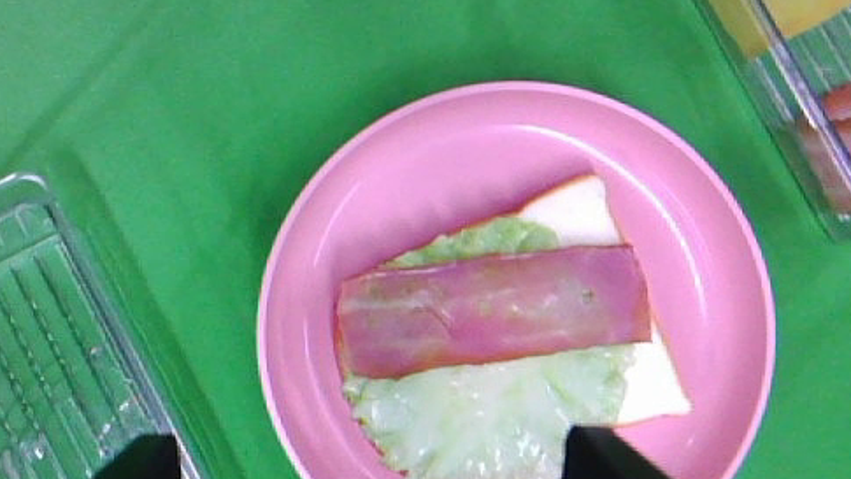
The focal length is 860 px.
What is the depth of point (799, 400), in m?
0.384
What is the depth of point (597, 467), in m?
0.104
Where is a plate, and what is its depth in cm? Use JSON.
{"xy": [460, 157], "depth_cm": 36.9}
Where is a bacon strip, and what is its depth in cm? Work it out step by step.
Position in the image: (483, 309)
Endpoints: (337, 329), (646, 292)
Span in pixels = √((646 - 337)² + (329 - 292)²) = 311 px
Physical span ≈ 12.5 cm
Distance from the camera = focal length × physical span / span in pixels = 860 × 12.5 / 311 = 34.6 cm
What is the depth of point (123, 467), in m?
0.104
